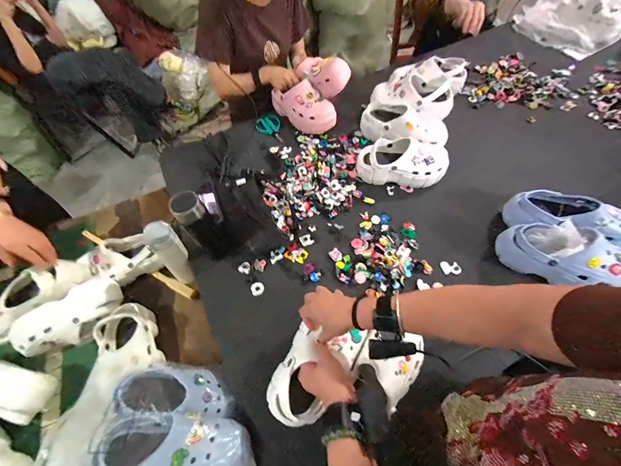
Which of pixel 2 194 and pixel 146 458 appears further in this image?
pixel 2 194

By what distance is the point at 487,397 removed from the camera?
330mm

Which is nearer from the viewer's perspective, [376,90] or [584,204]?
[584,204]

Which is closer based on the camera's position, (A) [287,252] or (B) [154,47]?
(A) [287,252]

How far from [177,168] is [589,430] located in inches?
37.38

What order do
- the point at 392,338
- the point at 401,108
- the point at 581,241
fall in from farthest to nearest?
the point at 401,108 → the point at 581,241 → the point at 392,338

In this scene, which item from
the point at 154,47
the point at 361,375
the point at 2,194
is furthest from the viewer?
the point at 154,47

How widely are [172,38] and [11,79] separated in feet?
3.135

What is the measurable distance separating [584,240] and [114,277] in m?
1.113

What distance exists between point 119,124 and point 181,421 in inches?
80.11

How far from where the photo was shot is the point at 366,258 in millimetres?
689

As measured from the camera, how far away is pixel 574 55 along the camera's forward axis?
1.093 metres

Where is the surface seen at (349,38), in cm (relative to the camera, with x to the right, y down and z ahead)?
(27.4, -137.0, 198.2)

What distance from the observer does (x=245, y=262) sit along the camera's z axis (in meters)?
0.707

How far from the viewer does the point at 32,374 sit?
2.142ft

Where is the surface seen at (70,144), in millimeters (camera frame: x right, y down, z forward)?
(-1548, -572, 1822)

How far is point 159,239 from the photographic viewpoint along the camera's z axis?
0.655 m

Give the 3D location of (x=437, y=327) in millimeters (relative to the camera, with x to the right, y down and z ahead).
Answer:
(171, 128, 379)

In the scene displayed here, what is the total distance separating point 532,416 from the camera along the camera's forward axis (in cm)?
23.6

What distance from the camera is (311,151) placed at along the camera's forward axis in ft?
2.888

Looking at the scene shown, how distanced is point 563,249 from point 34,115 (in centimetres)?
252.9

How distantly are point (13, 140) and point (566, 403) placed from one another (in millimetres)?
2519

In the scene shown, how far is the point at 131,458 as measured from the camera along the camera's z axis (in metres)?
0.452
